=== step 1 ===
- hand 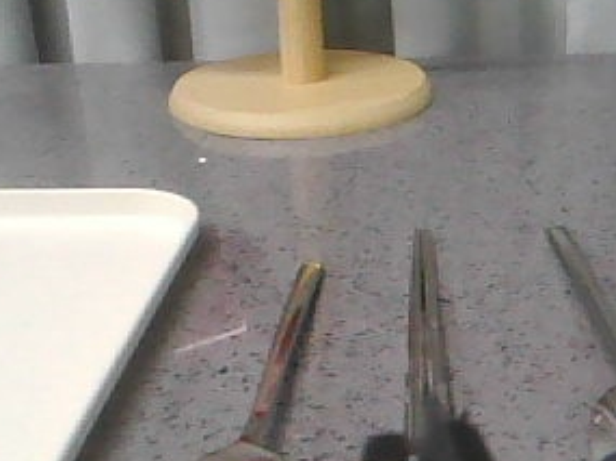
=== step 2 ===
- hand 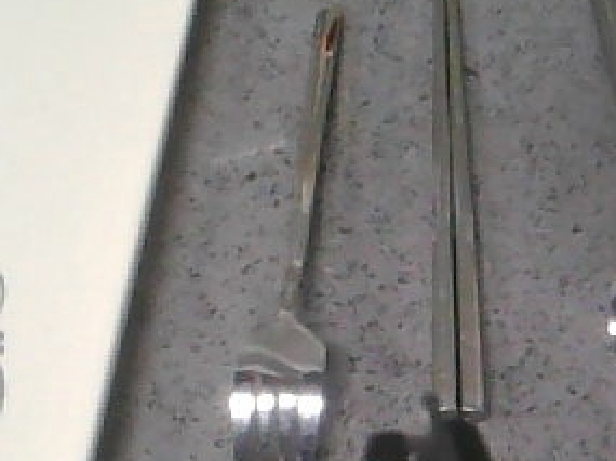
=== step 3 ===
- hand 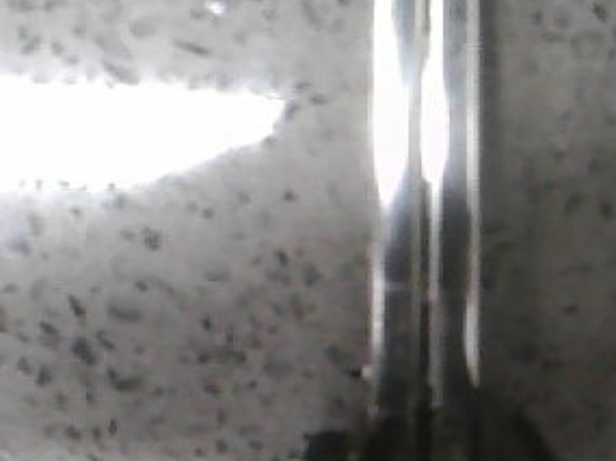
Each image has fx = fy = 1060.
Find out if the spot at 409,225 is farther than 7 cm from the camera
Yes.
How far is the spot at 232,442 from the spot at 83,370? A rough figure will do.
About 2 cm.
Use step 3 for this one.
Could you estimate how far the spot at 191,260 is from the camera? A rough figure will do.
About 12 cm.
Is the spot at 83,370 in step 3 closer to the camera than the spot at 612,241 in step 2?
Yes.
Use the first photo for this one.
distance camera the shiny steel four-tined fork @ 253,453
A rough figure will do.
About 27 cm.
